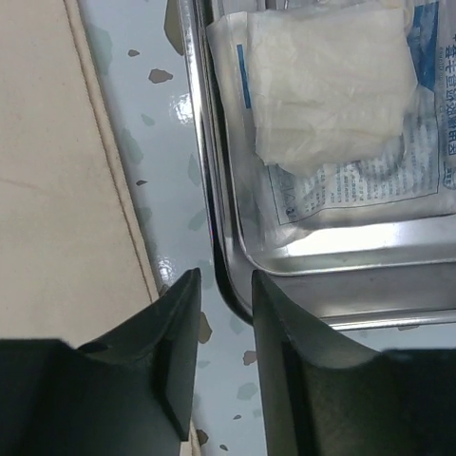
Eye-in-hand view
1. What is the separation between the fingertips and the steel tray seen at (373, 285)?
About 82 millimeters.
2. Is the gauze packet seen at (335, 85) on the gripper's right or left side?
I'm going with right.
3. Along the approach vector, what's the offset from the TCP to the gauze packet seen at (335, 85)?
Estimated 62 millimeters.
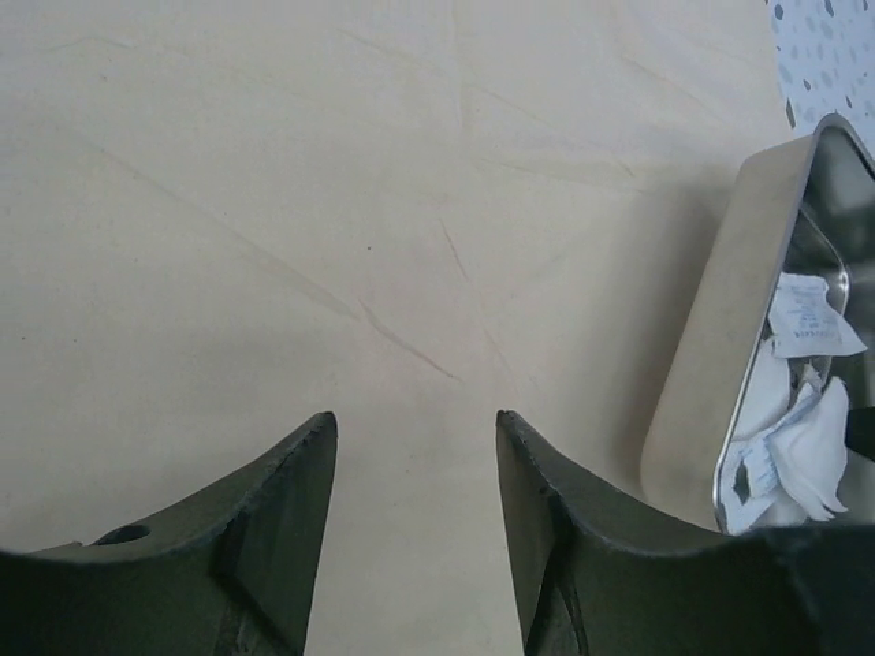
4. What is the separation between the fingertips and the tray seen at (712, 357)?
About 172 millimeters.
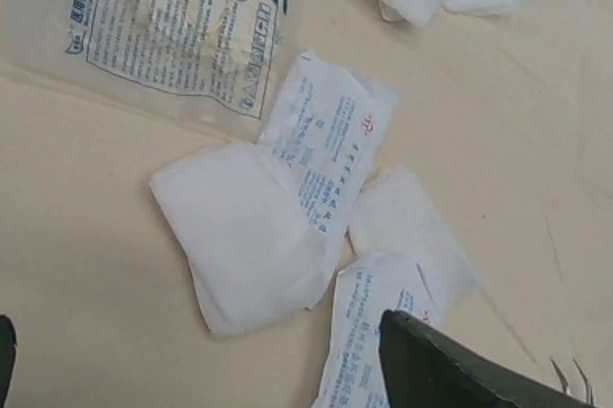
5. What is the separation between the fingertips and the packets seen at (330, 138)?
About 148 millimeters.
